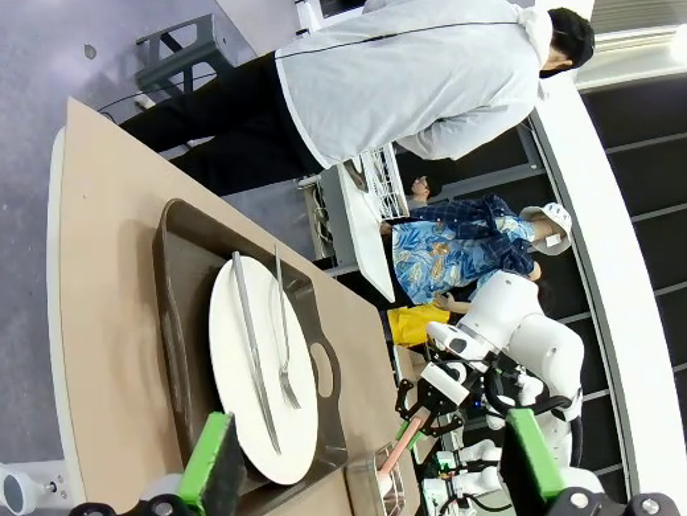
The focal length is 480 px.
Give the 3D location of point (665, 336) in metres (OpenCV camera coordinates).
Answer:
(3.017, 0.699, 3.766)

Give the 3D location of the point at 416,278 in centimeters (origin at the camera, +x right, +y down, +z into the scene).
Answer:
(33.8, 9.3, 220.1)

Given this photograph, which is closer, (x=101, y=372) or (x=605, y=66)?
(x=101, y=372)

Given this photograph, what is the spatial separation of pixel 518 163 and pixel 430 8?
4.202 m

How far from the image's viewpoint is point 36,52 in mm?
1336

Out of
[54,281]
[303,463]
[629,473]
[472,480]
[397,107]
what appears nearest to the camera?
[54,281]

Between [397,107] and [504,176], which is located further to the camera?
[504,176]

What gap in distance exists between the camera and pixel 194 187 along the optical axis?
0.512 m

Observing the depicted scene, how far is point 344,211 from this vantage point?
4.957 ft

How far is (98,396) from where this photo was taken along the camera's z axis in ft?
0.939

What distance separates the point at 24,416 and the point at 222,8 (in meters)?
3.206

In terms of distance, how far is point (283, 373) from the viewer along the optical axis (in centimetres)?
55.8

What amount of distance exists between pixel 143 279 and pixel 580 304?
471.7cm

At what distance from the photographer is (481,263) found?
81.28 inches

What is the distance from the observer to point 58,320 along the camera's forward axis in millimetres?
273

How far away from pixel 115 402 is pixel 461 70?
1.043m

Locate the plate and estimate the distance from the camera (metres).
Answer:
(242, 363), 0.470 metres

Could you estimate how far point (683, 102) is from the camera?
407.8 cm
